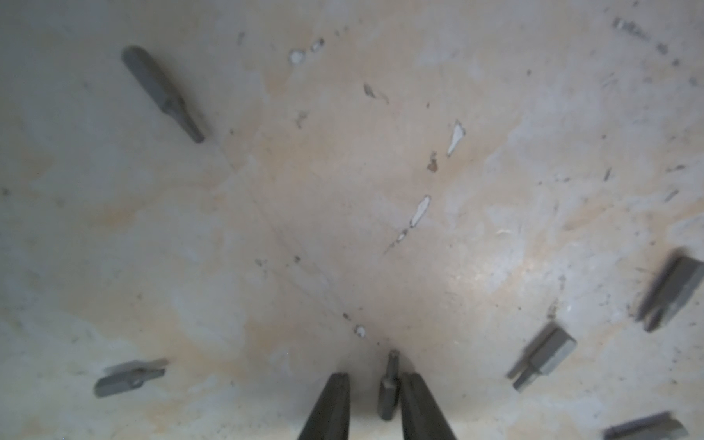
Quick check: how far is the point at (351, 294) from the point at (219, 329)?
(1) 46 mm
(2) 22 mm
1
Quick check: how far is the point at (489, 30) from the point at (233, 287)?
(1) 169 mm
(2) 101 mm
2
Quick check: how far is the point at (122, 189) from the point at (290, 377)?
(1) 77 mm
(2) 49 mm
1
